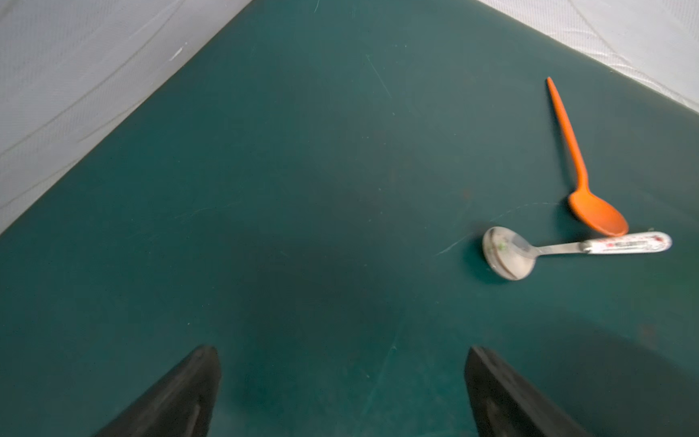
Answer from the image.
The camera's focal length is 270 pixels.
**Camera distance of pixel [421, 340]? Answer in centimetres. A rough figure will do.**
approx. 17 cm

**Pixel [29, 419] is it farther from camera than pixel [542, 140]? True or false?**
false

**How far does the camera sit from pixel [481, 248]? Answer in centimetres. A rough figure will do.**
approx. 20 cm

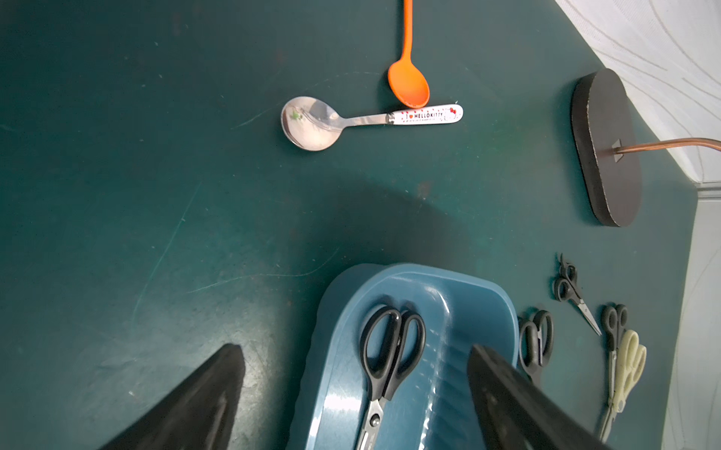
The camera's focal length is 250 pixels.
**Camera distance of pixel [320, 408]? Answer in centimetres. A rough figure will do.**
approx. 13 cm

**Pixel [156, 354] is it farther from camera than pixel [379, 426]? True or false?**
false

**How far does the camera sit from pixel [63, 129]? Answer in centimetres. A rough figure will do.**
approx. 14 cm

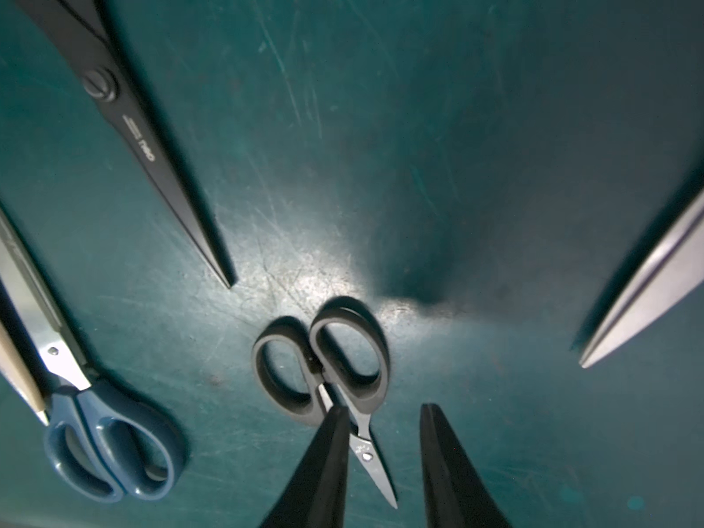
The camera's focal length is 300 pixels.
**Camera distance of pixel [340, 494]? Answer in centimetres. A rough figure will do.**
approx. 8 cm

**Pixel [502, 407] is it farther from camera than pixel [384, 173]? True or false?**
true

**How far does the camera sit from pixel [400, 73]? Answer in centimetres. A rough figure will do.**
approx. 10 cm

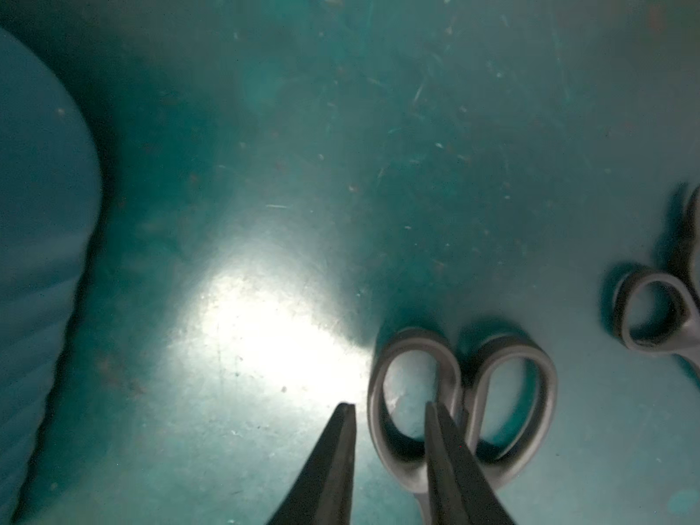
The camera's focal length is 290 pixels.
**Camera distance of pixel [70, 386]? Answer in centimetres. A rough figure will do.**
approx. 13 cm

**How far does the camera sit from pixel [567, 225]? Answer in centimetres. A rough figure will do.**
approx. 10 cm

